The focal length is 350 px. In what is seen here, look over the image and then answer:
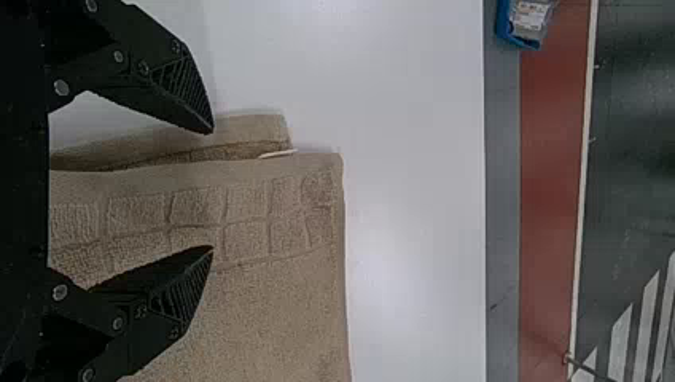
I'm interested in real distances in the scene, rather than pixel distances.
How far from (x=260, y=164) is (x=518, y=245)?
7.422 ft

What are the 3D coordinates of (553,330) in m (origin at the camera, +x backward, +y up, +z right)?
(-2.687, -1.108, 1.695)

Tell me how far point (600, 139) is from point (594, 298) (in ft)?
4.941

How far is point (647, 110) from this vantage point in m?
3.176

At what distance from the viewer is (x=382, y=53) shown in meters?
0.264

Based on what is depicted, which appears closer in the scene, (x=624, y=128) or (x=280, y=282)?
(x=280, y=282)

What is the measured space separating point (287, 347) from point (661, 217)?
18.019 ft

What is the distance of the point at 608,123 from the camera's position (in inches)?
105.72

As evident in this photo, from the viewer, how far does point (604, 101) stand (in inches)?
100.98

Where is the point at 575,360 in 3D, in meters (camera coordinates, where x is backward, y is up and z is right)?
(-2.879, -1.444, 2.006)

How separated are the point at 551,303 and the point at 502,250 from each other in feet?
3.227

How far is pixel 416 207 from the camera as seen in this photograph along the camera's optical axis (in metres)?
0.316

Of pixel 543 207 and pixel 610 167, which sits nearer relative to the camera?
pixel 543 207

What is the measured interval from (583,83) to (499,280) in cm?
147.5

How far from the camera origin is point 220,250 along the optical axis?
21.9cm

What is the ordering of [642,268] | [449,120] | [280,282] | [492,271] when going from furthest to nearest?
[642,268] > [492,271] > [449,120] > [280,282]

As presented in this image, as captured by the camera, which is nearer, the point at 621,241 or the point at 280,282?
the point at 280,282

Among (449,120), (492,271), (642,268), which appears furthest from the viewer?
(642,268)

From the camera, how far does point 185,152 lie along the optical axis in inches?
7.76

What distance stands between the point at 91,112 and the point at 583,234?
334.0cm

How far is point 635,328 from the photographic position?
13.541ft

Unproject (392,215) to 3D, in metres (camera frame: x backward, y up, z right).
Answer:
(-0.300, -0.023, 0.047)

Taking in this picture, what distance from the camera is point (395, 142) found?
0.943ft
